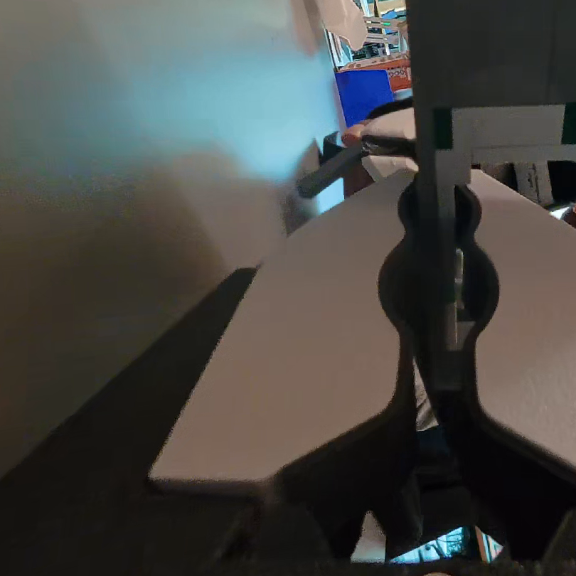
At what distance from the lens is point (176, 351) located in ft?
0.286

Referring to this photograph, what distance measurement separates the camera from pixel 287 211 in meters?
0.306

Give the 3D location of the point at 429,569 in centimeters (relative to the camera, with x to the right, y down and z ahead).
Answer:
(1.3, 2.5, 5.3)

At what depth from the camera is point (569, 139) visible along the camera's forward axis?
9.4 cm

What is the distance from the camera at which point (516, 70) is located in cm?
8.9

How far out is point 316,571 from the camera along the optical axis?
2.22 inches

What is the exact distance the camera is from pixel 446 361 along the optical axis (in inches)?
5.06

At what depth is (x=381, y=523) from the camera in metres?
0.343

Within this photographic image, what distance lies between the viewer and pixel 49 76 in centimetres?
12.9

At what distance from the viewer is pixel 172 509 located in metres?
0.069
